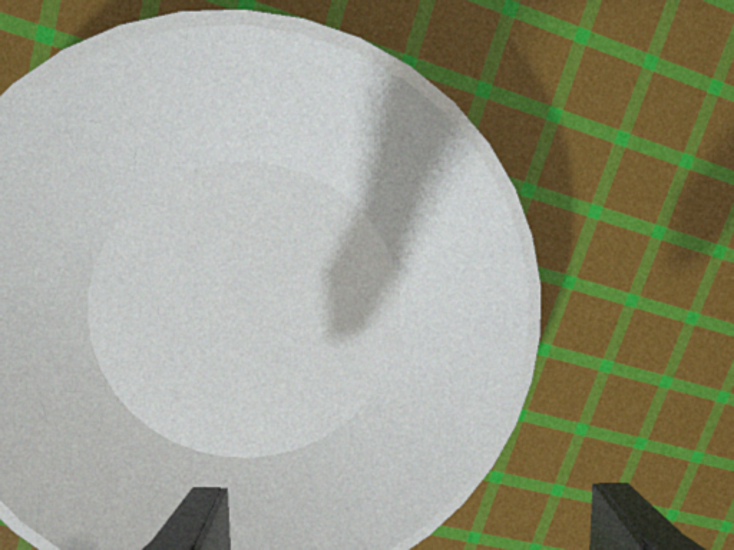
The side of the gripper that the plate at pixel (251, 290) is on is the left.
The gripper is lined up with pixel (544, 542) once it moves 4.7 centimeters right and 4.1 centimeters down.
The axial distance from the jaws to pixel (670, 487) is 6.6 centimeters.
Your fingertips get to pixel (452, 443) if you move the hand 1.4 centimeters right, 0.3 centimeters up and 3.6 centimeters forward.
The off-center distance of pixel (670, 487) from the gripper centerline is 8.7 centimeters right.
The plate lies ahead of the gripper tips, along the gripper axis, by 3.9 centimeters.
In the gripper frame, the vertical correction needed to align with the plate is 4.3 centimeters up.
